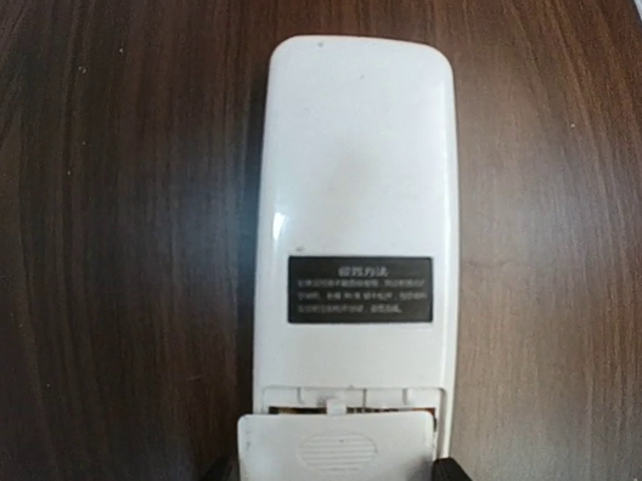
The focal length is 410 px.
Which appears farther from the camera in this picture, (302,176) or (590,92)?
(590,92)

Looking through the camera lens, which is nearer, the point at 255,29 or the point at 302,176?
the point at 302,176

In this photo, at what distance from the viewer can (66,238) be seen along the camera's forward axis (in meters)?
0.119

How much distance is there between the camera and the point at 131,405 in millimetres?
114

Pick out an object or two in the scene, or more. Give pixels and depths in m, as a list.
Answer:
- ribbed battery cover [336, 469]: 0.087 m
- dark brown wooden table [78, 207]: 0.121 m

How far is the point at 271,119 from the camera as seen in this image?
0.107 metres

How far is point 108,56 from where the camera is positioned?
127 mm

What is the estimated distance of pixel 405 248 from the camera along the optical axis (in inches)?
4.01

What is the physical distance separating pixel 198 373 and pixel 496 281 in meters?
0.096

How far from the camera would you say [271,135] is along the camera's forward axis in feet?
0.350

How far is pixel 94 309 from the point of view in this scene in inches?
4.60

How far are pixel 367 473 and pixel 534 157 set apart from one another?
0.366 ft

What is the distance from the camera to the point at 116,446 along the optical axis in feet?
0.366

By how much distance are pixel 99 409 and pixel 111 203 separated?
0.068 metres

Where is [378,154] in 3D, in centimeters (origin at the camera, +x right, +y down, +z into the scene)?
(1.5, -2.2, 10.5)

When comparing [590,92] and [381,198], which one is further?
[590,92]

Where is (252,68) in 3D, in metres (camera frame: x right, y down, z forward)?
(-0.023, -0.057, 0.127)
